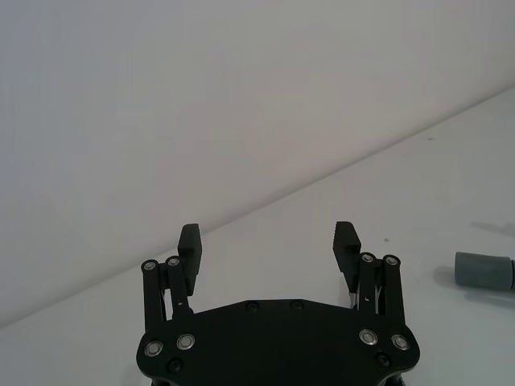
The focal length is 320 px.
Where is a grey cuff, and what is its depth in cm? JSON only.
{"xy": [483, 271], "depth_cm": 24.8}
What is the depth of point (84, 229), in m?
0.380
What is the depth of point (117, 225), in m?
0.395
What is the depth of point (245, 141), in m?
0.423
